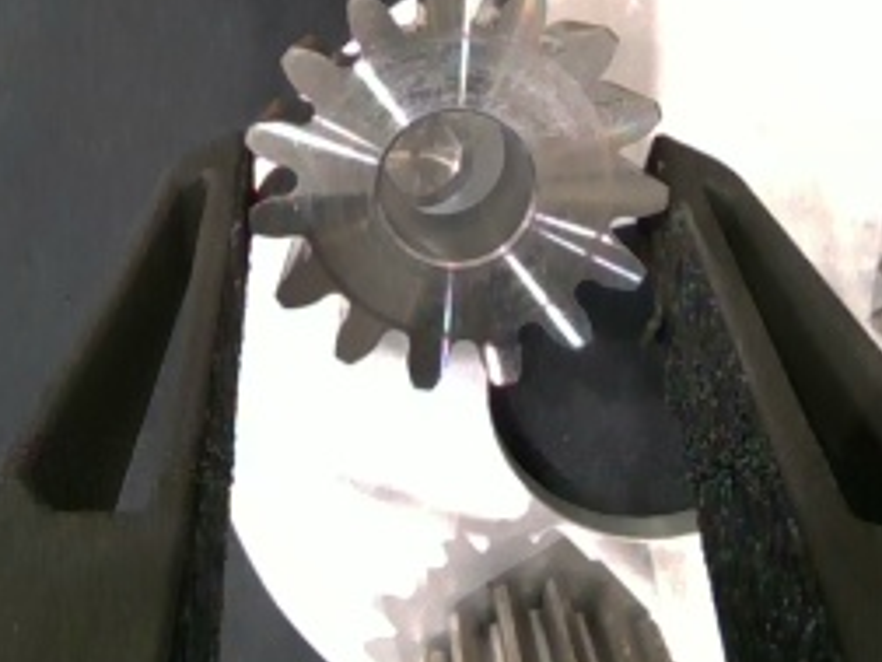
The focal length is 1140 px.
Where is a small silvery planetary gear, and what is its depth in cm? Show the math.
Pixel: (470, 187)
Endpoints: (279, 193), (635, 165)
Size in the image = sqrt((635 - 279)^2 + (193 - 165)^2) = 357 px
Real size ≈ 3.5 cm
Distance = focal length * real size / size in the image = 1140 * 3.5 / 357 = 11.2 cm
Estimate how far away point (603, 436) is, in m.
0.179
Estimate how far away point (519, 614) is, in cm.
17.4
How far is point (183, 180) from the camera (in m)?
0.109
